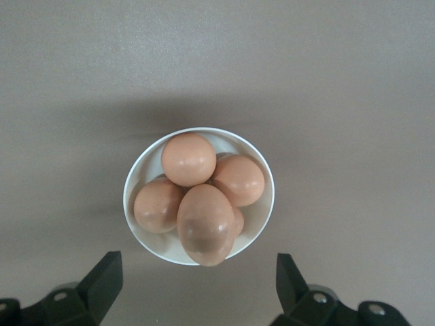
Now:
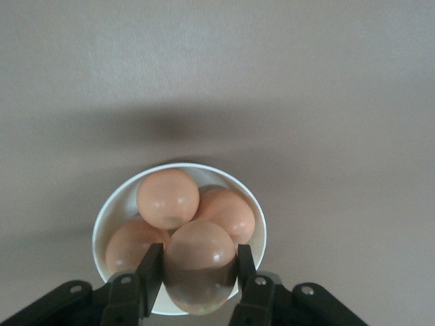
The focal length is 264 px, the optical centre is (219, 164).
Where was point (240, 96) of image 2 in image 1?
[252, 70]
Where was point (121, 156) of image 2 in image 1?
[144, 124]
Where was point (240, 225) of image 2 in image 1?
[252, 183]
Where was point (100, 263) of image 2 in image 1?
[128, 216]
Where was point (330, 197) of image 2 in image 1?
[332, 167]
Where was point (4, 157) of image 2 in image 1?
[41, 123]
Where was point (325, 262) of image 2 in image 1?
[326, 227]
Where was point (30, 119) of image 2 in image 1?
[64, 89]
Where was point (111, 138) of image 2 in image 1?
[135, 107]
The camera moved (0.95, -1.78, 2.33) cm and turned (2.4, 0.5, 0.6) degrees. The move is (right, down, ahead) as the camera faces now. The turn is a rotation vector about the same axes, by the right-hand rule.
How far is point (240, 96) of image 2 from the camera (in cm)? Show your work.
In image 1: (252, 70)
Lens distortion: small
Corrected for the turn = (252, 70) rotated by (-2.4, -0.5, -0.6) degrees = (248, 82)
Shift in y = 82 − 96 = -14 px
Pixels from centre = 82 − 164 = -82 px
Depth = (focal length × move down − pixels from centre × move ahead) ÷ shift = (264 × (-1.78) − (-82) × 2.33) ÷ (-14) = (-469.92 − (-191.06)) ÷ (-14) = -278.86 ÷ (-14) = 19.9 cm
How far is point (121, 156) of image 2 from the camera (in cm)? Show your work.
In image 1: (144, 124)
Lens distortion: small
Corrected for the turn = (144, 124) rotated by (-2.4, -0.5, -0.6) degrees = (142, 136)
Shift in x = 142 − 121 = 21 px
Pixels from centre = 142 − 219 = -77 px
Depth = (focal length × move right − pixels from centre × move ahead) ÷ shift = (264 × 0.95 − (-77) × 2.33) ÷ 21 = (250.8 − (-179.41)) ÷ 21 = 430.21 ÷ 21 = 20.5 cm
